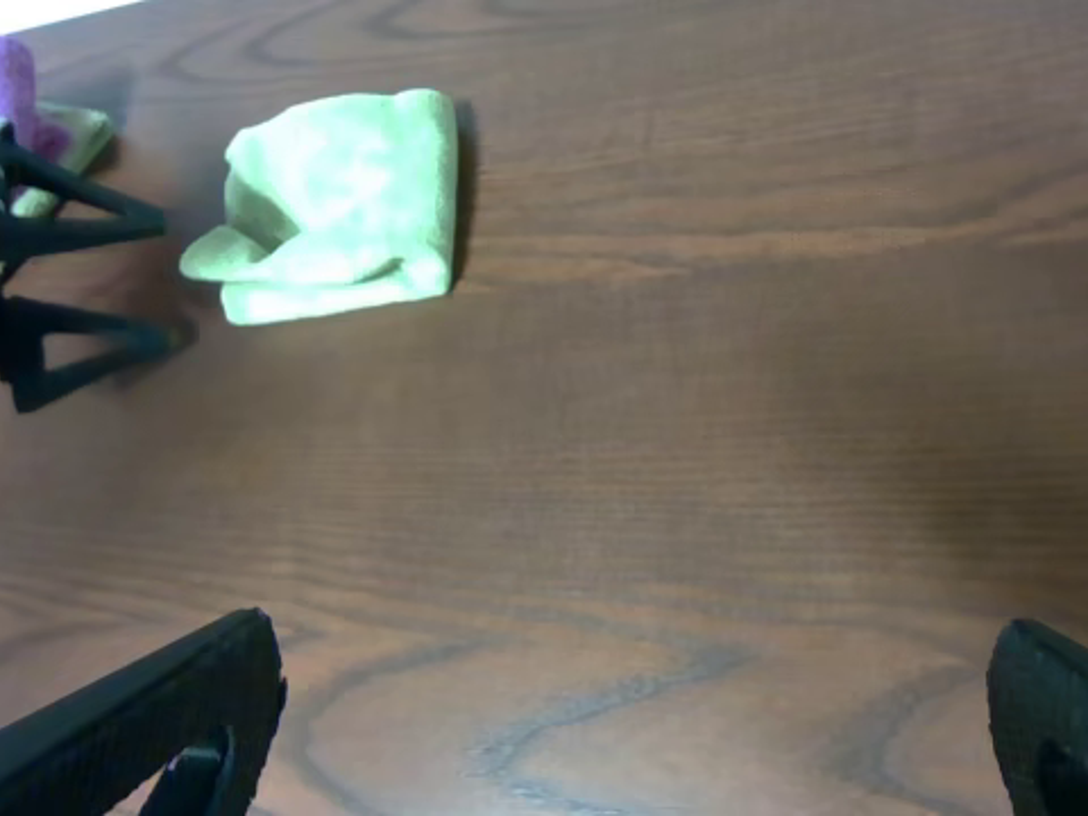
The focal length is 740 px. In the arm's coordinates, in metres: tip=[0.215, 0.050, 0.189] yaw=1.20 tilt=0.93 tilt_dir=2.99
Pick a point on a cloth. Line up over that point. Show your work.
Cloth: pixel (329, 245)
Where the gripper would land: (784, 741)
Offset right in the picture: about -0.209 m
Offset up in the picture: about 0.234 m
Picture right, in the arm's axes = (cos(yaw), sin(yaw)) = (cos(1.20), sin(1.20)) = (0.362, 0.932)
Picture up, in the arm's axes = (-sin(yaw), cos(yaw)) = (-0.932, 0.362)
Move = offset right * picture right + offset up * picture up = -0.209 * (0.362, 0.932) + 0.234 * (-0.932, 0.362) = (-0.294, -0.110) m
Goal = tip + move = (0.215, 0.050) + (-0.294, -0.110) = (-0.079, -0.060) m
Length of the move = sqrt((-0.294)^2 + (-0.110)^2) = 0.314 m
Lined up to begin with (within 0.02 m)? 0.314 >= 0.02, so no
